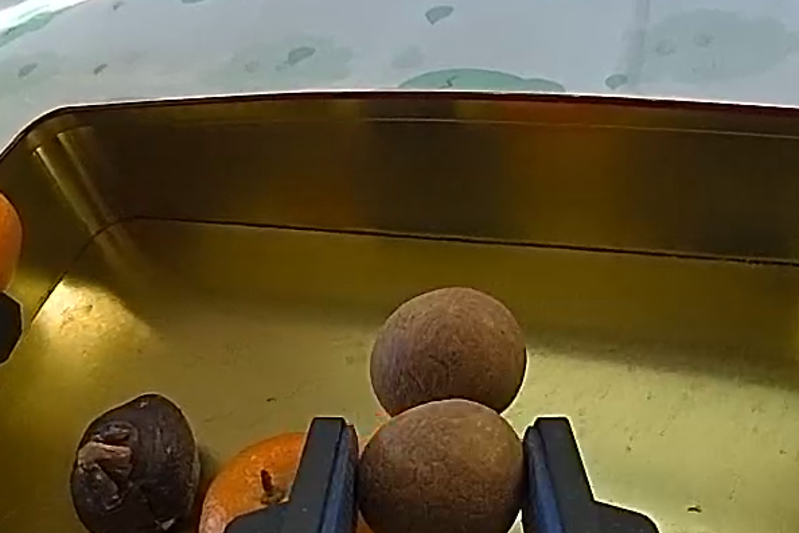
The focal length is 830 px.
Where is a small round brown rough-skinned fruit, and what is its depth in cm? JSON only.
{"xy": [443, 469], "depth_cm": 10.5}
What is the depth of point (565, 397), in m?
0.18
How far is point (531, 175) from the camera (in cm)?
19.7
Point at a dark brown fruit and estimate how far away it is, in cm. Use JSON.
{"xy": [137, 462], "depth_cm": 17.1}
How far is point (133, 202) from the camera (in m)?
0.26
